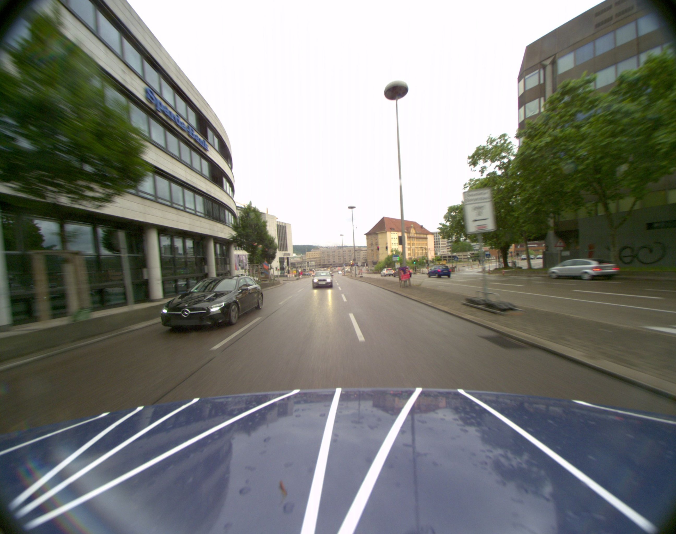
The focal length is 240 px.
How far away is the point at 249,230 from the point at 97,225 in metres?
9.06

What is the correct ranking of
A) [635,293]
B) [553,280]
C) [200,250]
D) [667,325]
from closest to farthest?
1. [667,325]
2. [635,293]
3. [553,280]
4. [200,250]

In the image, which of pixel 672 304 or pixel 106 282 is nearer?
pixel 672 304

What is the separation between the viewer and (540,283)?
56.2 feet

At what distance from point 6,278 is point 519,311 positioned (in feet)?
58.3

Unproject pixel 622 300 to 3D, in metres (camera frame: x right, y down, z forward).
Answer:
(10.55, 1.14, 8.85)

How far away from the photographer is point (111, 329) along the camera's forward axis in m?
6.30

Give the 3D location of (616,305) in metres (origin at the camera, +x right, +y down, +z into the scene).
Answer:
(9.26, 1.18, 7.93)

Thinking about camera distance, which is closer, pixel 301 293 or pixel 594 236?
pixel 301 293

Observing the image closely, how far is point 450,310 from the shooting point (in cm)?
785

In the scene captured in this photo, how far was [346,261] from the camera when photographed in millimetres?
73777

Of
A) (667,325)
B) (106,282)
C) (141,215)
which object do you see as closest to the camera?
(667,325)

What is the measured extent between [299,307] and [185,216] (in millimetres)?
13742

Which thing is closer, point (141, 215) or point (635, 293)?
point (635, 293)

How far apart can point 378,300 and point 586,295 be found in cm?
895

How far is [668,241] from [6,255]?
134ft

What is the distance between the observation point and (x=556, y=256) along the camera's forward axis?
30.4 metres

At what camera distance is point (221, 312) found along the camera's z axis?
20.9 feet

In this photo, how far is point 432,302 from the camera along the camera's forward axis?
971 cm

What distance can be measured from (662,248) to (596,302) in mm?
21277

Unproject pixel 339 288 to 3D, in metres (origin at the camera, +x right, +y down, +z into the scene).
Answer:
(0.04, 1.52, 19.23)

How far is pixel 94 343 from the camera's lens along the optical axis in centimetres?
575

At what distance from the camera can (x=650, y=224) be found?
22.2 meters
